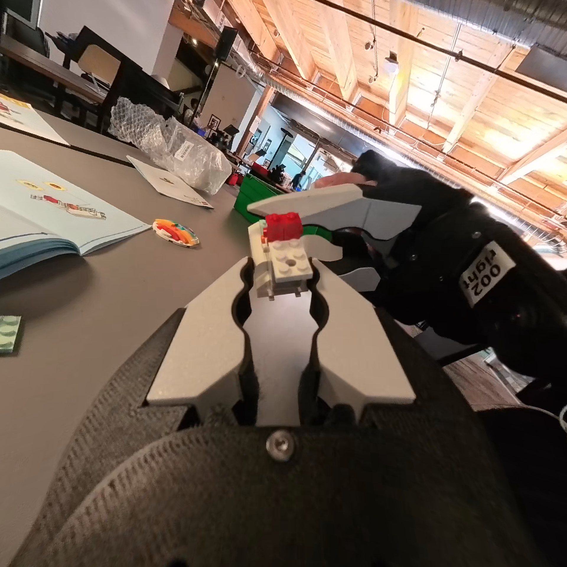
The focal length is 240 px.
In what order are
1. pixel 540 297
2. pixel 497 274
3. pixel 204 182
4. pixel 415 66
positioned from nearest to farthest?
pixel 540 297
pixel 497 274
pixel 204 182
pixel 415 66

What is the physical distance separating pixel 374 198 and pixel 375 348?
0.299 feet

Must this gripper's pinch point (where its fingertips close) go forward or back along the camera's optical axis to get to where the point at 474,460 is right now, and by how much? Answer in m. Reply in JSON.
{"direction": "back", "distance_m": 0.101}

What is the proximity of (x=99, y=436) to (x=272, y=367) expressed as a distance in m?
0.180

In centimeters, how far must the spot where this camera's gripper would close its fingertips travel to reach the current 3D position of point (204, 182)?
52.8

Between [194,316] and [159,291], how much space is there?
161mm

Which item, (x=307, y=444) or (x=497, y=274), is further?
(x=497, y=274)

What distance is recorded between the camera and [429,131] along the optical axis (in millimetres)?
4991

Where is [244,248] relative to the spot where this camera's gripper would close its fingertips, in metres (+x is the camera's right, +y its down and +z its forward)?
(-0.076, -0.053, 0.305)

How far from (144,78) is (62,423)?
7.333ft

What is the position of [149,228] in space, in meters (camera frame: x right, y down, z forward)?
(-0.176, -0.072, 0.312)

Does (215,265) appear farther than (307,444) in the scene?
Yes

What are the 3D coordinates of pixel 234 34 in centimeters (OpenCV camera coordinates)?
(-52.7, -267.1, 255.1)

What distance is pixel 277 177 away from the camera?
464.1 centimetres

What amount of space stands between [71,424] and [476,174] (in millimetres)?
6543

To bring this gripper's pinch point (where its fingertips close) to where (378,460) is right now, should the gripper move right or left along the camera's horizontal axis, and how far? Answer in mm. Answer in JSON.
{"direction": "right", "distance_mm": 19}

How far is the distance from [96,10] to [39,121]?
7.288 m

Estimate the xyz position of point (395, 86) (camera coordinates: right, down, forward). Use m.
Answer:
(1.820, -3.214, 3.873)

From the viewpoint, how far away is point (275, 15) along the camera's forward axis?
422.4cm

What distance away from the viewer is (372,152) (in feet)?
0.521

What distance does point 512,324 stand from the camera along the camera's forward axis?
5.15 inches

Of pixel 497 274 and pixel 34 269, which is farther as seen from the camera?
pixel 34 269

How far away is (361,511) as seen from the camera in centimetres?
4.2

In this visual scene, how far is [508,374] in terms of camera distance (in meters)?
3.966

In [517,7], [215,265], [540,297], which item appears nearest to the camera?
[540,297]

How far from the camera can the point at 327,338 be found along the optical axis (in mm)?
81

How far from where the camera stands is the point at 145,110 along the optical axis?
0.560 meters
